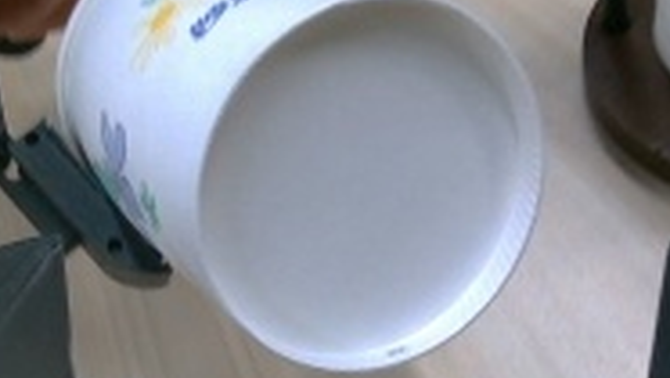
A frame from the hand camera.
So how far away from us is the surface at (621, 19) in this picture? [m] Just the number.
0.230
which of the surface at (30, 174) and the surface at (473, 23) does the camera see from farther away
surface at (30, 174)
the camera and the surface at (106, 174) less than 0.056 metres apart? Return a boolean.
false
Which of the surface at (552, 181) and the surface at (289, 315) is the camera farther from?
surface at (552, 181)
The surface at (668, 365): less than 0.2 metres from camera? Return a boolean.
true
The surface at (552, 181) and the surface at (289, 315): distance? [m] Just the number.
0.133
